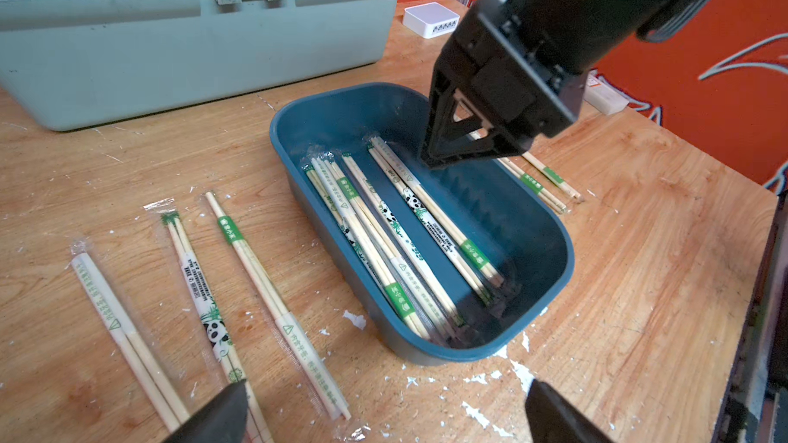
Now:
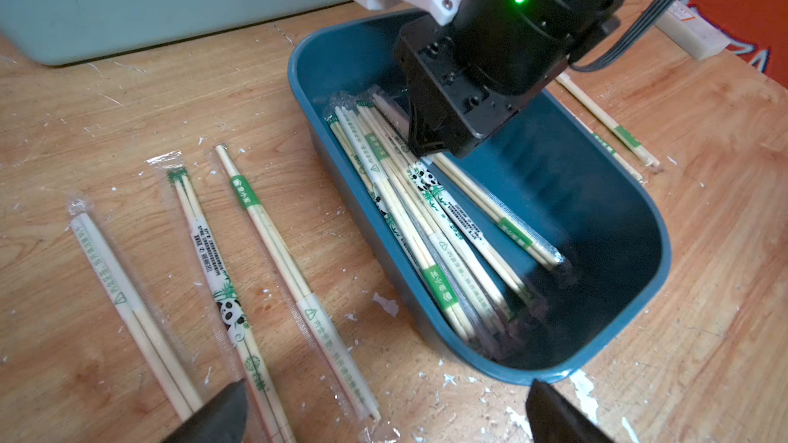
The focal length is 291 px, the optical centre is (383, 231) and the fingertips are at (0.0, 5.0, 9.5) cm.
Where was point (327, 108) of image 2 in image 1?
[304, 159]
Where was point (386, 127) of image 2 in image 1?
[356, 172]
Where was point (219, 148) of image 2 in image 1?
[208, 194]
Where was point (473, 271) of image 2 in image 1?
[429, 286]
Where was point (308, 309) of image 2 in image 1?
[286, 325]
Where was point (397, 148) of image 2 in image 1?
[365, 189]
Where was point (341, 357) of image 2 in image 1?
[315, 365]
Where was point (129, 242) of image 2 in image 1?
[124, 276]
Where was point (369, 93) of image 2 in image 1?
[341, 147]
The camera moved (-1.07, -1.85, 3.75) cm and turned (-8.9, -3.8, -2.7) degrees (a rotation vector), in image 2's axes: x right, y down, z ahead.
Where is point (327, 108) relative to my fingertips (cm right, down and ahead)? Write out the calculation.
Match in image 1: (304, 159)
Lens distortion: small
Without the rotation = (304, 159) rotated by (8.9, 3.8, 2.7) degrees = (325, 107)
Shift in x = 325 - 327 = -2 px, too small to triangulate
Depth ≈ 24.4 cm
Right of the camera ≈ -4.8 cm
Down from the camera ≈ -9.7 cm
From the fingertips = (right, down, depth) - fingertips = (-4.8, -9.7, 24.4) - (0.0, 5.0, 9.5) = (-4.8, -14.7, 14.9) cm
Between the fingers? no
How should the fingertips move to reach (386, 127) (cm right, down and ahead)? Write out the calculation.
Match in image 1: (356, 172)
Lens distortion: small
Without the rotation = (356, 172) rotated by (8.9, 3.8, 2.7) degrees = (379, 123)
Shift in x = 379 - 386 = -7 px, too small to triangulate
Depth ≈ 24.9 cm
Right of the camera ≈ 0.2 cm
Down from the camera ≈ -8.4 cm
From the fingertips = (right, down, depth) - fingertips = (0.2, -8.4, 24.9) - (0.0, 5.0, 9.5) = (0.2, -13.4, 15.4) cm
Between the fingers? no
